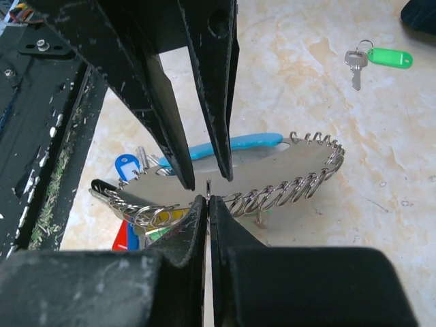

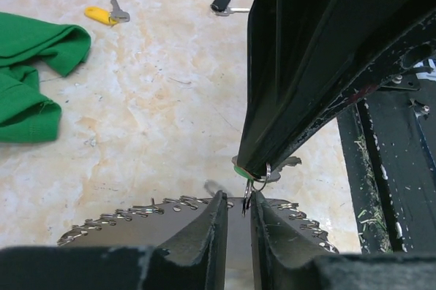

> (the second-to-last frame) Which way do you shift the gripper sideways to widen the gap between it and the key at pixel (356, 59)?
left
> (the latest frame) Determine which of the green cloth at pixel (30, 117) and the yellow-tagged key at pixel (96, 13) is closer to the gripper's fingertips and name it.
the green cloth
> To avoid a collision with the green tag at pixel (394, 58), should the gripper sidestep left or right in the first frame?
left
